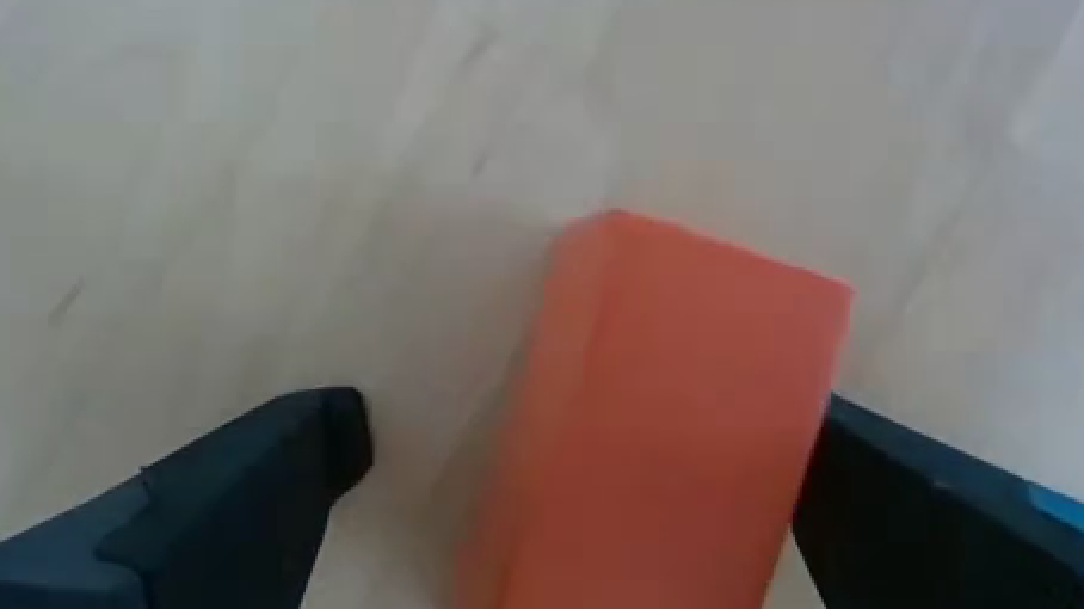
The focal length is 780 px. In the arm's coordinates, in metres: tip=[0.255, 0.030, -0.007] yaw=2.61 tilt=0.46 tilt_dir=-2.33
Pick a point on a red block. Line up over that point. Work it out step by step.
Red block: at (660, 454)
Going straight down, the gripper lands at: (545, 427)
Error right in the image ≈ 0.009 m
Error up in the image ≈ -0.002 m
Image right, in the arm's axes = (cos(yaw), sin(yaw)) = (cos(2.61), sin(2.61)) = (-0.862, 0.507)
Image up, in the arm's axes = (-sin(yaw), cos(yaw)) = (-0.507, -0.862)
Move = error right × image right + error up × image up = 0.009 × (-0.862, 0.507) + (-0.002) × (-0.507, -0.862) = (-0.007, 0.006) m
Target = tip + move = (0.255, 0.030) + (-0.007, 0.006) = (0.248, 0.036) m
Length of the move = √((-0.007)² + 0.006²) = 0.009 m
Lined up already (within 0.02 m)? 0.009 < 0.02, so yes
